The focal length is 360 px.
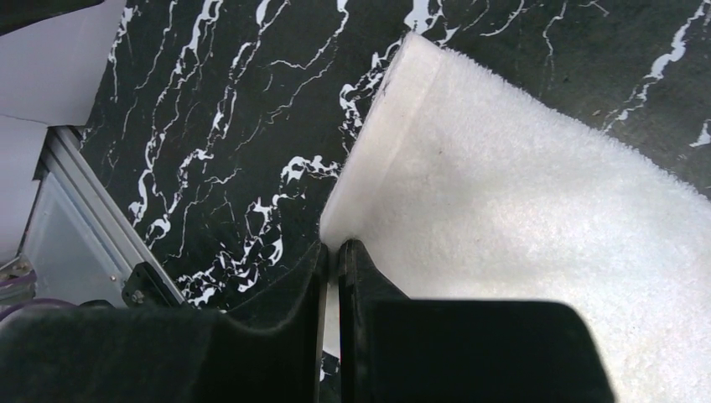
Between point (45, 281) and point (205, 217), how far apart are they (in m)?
0.386

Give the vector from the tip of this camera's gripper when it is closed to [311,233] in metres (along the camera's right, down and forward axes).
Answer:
(-0.028, 0.006, 0.146)

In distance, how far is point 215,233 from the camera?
0.347 m

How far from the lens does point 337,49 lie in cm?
25.6

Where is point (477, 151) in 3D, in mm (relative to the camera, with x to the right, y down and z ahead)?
(72, -32, 214)

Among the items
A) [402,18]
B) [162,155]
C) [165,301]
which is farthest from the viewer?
[165,301]

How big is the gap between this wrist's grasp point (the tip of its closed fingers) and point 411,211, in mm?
105

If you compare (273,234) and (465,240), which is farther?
(273,234)

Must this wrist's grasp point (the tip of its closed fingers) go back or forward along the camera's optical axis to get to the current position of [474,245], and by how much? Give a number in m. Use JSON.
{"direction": "forward", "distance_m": 0.077}

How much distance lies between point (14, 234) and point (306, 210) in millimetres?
513

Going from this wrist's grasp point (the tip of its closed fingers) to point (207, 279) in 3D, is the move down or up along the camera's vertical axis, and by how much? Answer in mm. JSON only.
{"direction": "down", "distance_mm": 57}

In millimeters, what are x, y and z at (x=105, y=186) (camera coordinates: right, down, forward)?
(-293, -22, 421)

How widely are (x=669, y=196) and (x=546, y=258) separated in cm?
6.5

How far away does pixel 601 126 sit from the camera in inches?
7.62

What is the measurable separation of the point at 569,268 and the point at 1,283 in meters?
0.715

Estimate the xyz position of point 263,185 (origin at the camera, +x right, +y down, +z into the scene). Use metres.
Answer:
(-0.078, -0.017, 0.309)

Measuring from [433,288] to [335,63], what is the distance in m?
0.171

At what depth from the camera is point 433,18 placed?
22.3 centimetres

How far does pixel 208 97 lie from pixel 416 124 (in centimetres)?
19.6

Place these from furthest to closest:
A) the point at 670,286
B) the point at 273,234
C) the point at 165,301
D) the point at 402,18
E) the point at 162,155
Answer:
the point at 165,301 > the point at 162,155 > the point at 273,234 > the point at 402,18 > the point at 670,286

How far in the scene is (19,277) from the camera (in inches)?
21.23

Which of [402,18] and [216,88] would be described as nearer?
[402,18]

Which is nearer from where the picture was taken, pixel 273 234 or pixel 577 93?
pixel 577 93

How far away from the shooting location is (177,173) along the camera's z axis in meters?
0.357

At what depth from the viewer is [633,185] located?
0.609 ft

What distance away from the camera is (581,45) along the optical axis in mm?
192

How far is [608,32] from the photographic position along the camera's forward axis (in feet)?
0.608
